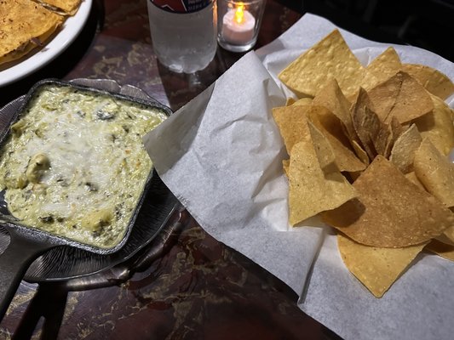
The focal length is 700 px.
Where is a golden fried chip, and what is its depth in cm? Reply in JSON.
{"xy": [314, 178], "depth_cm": 56.9}
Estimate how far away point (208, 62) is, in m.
0.723
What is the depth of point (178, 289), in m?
0.570
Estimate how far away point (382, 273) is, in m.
0.536
